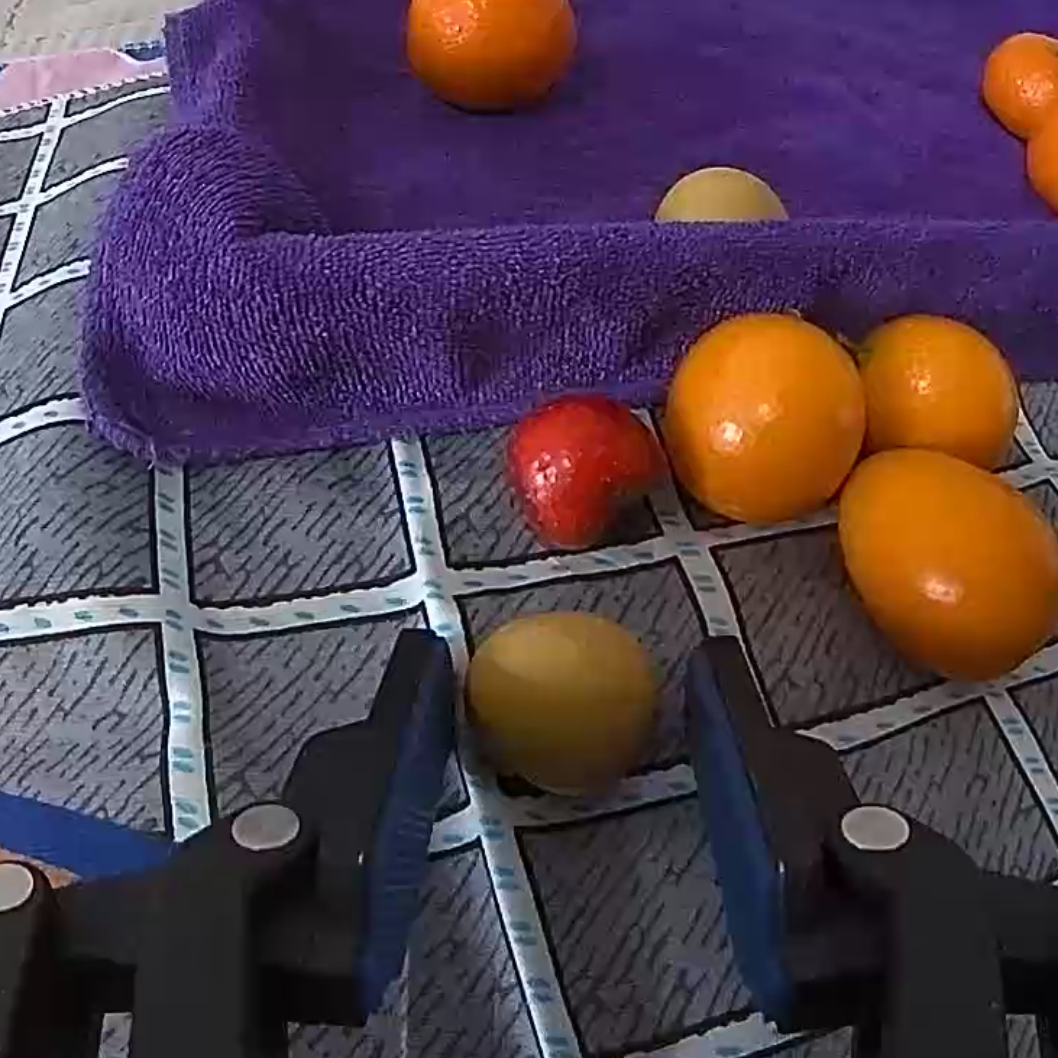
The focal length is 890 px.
Moving the purple towel at (337, 256) toward the yellow fruit at (563, 686): is that a move to the left or to the right in this view?
right

In the photo, is the purple towel at (337, 256) right or left of the red fruit at (586, 458)?
left

Is the yellow fruit at (563, 686) less wide than 0.97 centimeters? Return a boolean.
false

Do you think the red fruit at (586, 458) is too wide for the gripper fingers if they open to 1 centimeter? Return a boolean.
true

